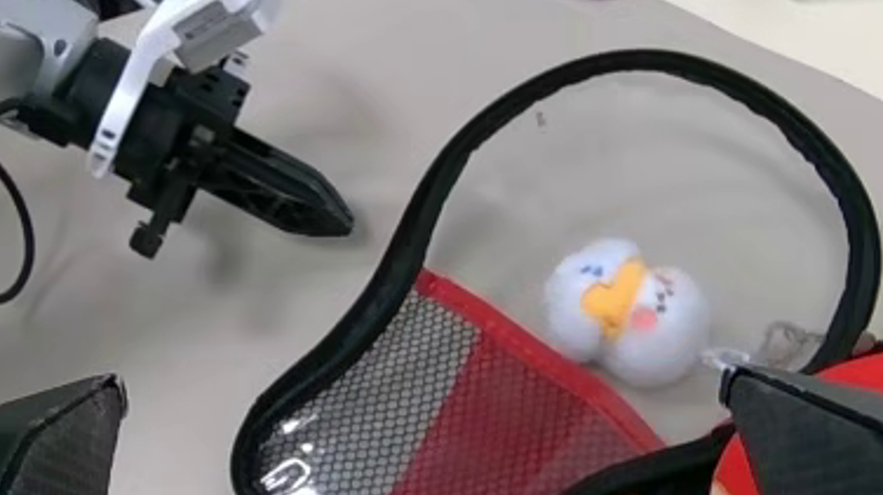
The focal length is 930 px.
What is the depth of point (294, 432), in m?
0.34
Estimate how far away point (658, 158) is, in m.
0.43
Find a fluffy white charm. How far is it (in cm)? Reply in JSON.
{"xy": [625, 315], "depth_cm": 33.5}
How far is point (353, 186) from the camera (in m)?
0.45
